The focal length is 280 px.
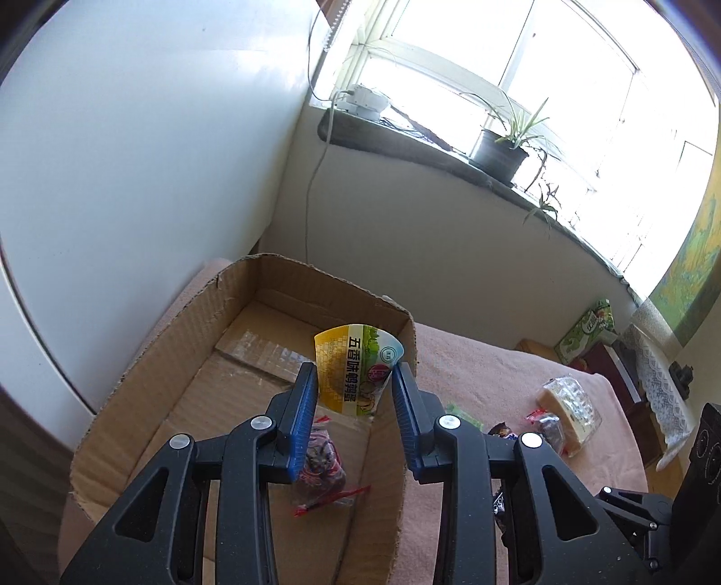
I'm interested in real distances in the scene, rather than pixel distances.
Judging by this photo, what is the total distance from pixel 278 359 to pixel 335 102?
2.090 feet

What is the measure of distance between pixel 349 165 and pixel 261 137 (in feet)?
0.877

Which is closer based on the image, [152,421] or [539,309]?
[152,421]

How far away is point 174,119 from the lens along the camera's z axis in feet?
0.484

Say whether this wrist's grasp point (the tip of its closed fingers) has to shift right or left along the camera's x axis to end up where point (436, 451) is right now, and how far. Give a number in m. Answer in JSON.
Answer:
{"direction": "right", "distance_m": 0.024}

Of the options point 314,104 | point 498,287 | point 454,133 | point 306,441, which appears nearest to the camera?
point 306,441

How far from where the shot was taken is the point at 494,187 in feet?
1.950

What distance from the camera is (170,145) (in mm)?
160

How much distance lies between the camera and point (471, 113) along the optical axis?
105.8 cm

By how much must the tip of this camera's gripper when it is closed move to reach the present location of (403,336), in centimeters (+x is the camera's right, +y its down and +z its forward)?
(4.5, 0.0, 12.3)

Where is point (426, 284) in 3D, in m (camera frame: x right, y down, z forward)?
(0.201, -0.041, 0.771)

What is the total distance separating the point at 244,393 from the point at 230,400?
0.044 ft

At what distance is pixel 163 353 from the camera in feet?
0.494

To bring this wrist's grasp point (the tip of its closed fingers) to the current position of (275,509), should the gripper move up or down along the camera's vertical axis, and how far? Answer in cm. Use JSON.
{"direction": "down", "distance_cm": 10.6}

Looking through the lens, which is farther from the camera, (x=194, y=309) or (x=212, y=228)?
(x=212, y=228)

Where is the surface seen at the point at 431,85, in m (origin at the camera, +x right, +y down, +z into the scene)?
(0.361, -1.021, 0.995)

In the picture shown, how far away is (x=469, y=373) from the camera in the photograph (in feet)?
1.031

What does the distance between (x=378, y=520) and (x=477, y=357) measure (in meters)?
0.272

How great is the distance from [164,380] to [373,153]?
1.959 ft

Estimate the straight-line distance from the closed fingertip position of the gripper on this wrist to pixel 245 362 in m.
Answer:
0.131

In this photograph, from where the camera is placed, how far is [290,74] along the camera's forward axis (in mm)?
336

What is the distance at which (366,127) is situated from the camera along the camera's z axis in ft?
1.762

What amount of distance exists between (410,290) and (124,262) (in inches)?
27.98

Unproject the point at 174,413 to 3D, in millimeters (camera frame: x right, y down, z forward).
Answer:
(-136, 86, 164)

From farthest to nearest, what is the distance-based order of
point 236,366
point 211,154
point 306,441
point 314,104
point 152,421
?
point 314,104
point 211,154
point 236,366
point 152,421
point 306,441

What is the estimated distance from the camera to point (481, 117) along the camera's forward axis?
106.6 centimetres

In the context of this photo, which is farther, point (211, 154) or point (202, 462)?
point (211, 154)
